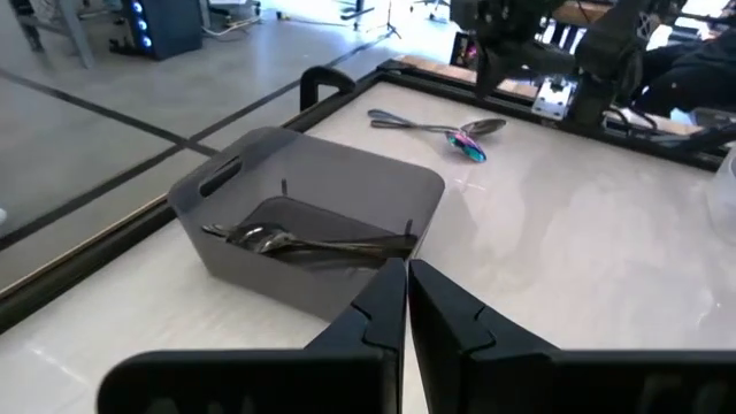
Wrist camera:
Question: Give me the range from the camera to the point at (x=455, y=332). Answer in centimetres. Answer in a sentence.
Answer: The z-distance from the camera to the point at (x=455, y=332) is 6.4 cm.

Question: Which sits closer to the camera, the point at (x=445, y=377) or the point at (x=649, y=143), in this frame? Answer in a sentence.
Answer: Between the point at (x=445, y=377) and the point at (x=649, y=143), the one that comes first in depth is the point at (x=445, y=377).

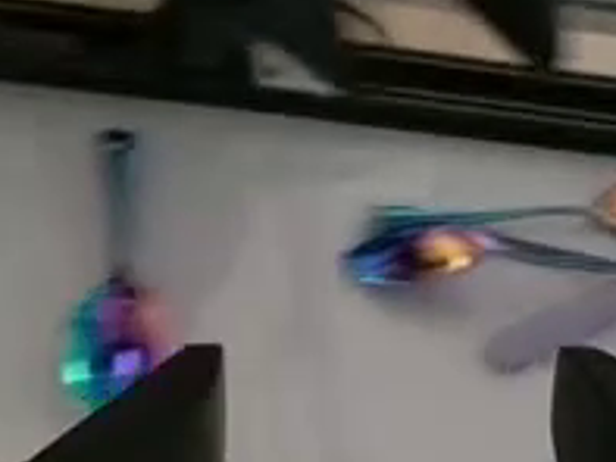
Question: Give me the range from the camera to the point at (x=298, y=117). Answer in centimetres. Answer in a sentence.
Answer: The z-distance from the camera to the point at (x=298, y=117) is 58.1 cm.

